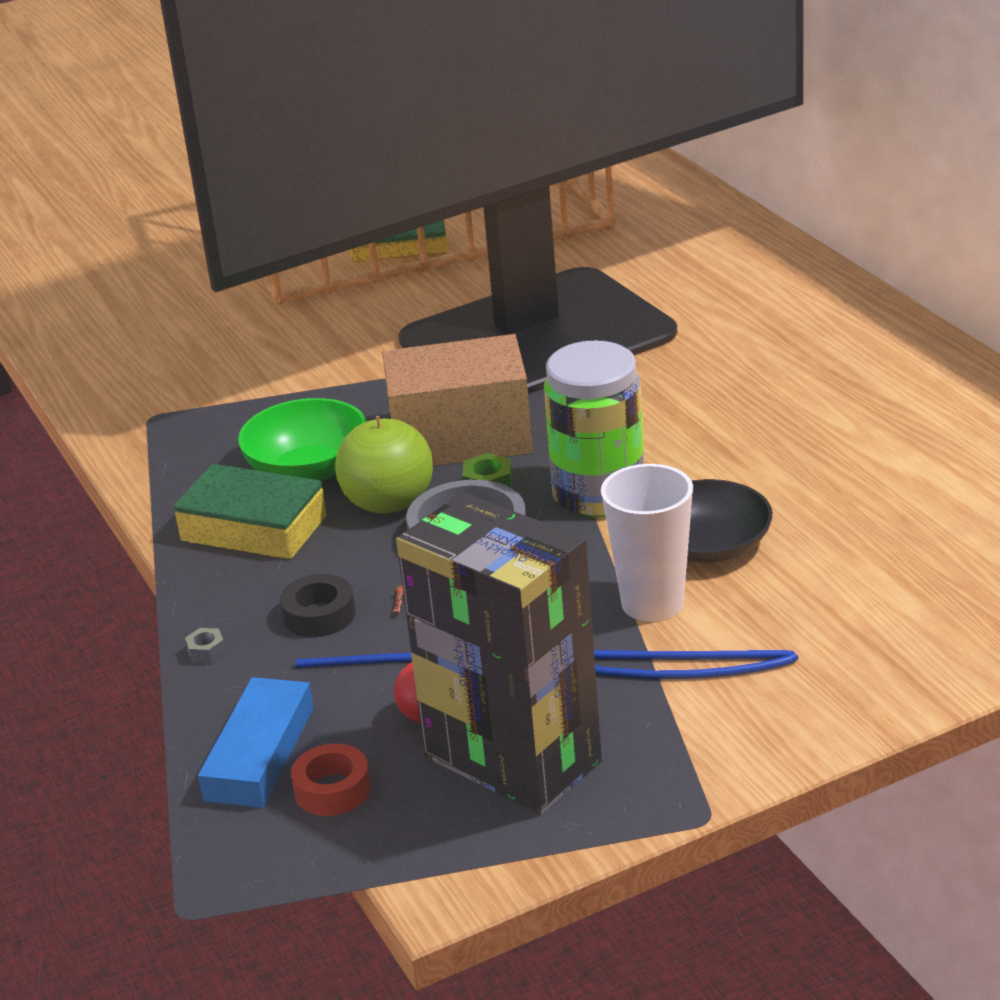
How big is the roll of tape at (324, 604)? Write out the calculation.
Real size ~ 5.3 cm
Opposite edges: (282, 610), (353, 600)
Size in pixels = sqrt((353 - 282)**2 + (610 - 600)**2) = 72 px
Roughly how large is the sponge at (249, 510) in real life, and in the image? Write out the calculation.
Real size ~ 11.4 cm
Opposite edges: (179, 500), (320, 522)
Size in pixels = sqrt((320 - 179)**2 + (522 - 500)**2) = 143 px
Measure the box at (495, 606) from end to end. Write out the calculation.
Real size ~ 19.9 cm
Opposite edges: (488, 501), (509, 798)
Size in pixels = sqrt((509 - 488)**2 + (798 - 501)**2) = 298 px
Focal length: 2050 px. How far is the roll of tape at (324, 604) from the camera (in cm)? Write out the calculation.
Distance from the camera = focal length * real size / size in pixels = 2050 * 5.3 / 72 = 150.9 cm
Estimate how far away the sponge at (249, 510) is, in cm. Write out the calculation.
Distance from the camera = focal length * real size / size in pixels = 2050 * 11.4 / 143 = 163.4 cm
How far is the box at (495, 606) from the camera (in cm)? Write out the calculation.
Distance from the camera = focal length * real size / size in pixels = 2050 * 19.9 / 298 = 136.9 cm
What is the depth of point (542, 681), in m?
1.289
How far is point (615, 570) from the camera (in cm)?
156.3
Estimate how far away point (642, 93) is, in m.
1.813
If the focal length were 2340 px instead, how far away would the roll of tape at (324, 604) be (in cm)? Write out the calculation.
Distance from the camera = focal length * real size / size in pixels = 2340 * 5.3 / 72 = 172.2 cm
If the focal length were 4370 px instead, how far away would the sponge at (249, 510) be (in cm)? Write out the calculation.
Distance from the camera = focal length * real size / size in pixels = 4370 * 11.4 / 143 = 348.4 cm
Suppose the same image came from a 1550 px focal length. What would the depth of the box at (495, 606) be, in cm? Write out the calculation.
Distance from the camera = focal length * real size / size in pixels = 1550 * 19.9 / 298 = 103.5 cm
